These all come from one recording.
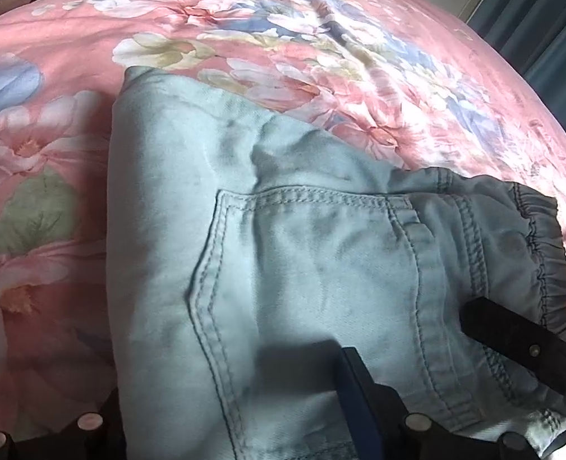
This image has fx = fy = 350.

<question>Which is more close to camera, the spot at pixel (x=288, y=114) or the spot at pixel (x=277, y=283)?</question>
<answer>the spot at pixel (x=277, y=283)</answer>
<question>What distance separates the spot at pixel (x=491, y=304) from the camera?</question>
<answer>12.6 centimetres</answer>
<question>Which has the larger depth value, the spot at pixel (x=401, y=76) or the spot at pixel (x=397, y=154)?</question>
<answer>the spot at pixel (x=401, y=76)</answer>
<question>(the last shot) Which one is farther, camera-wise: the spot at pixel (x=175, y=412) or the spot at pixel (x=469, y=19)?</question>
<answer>the spot at pixel (x=469, y=19)</answer>
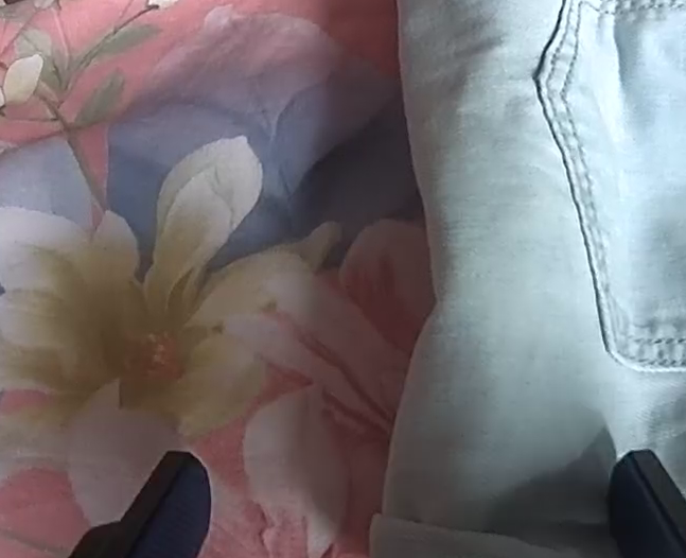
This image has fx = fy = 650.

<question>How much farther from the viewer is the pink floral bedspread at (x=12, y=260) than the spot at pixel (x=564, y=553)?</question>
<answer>7.2 centimetres</answer>
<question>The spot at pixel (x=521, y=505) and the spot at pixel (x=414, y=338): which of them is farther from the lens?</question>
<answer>the spot at pixel (x=414, y=338)</answer>
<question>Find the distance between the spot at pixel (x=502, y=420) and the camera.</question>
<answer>9.5 centimetres</answer>
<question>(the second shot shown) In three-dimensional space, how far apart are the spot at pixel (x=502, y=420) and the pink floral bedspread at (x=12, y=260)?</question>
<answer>13.7 centimetres</answer>
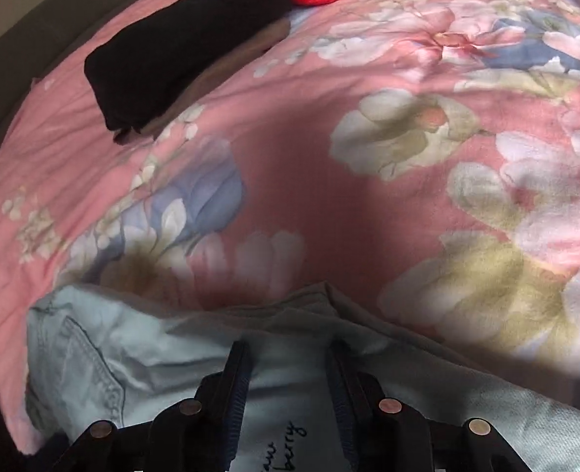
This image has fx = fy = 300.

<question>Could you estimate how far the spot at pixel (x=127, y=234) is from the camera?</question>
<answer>22.1 centimetres</answer>
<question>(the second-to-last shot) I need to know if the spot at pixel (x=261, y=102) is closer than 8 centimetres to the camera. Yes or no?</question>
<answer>no</answer>
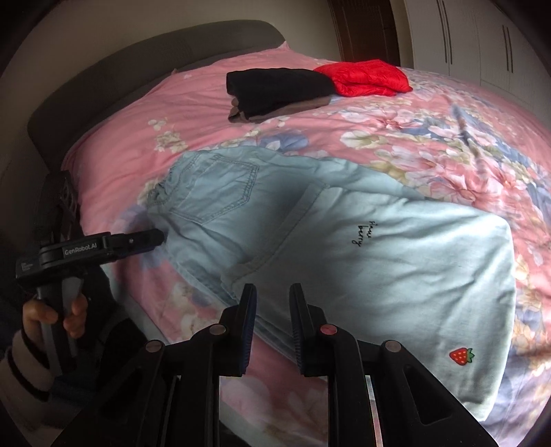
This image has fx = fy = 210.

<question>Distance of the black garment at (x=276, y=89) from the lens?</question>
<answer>40.0 centimetres</answer>
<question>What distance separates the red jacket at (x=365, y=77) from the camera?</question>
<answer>38.3 centimetres</answer>
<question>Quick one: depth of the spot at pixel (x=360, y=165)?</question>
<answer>21.8 centimetres</answer>
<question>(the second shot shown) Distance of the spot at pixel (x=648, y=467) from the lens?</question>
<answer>9.3 centimetres</answer>
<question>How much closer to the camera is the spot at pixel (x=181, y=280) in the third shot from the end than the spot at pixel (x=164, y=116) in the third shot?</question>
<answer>13.5 centimetres</answer>
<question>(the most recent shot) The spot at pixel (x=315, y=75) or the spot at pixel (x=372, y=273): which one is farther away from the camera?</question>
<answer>the spot at pixel (x=315, y=75)</answer>
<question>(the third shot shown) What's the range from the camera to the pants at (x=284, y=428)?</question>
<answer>8.3 centimetres</answer>
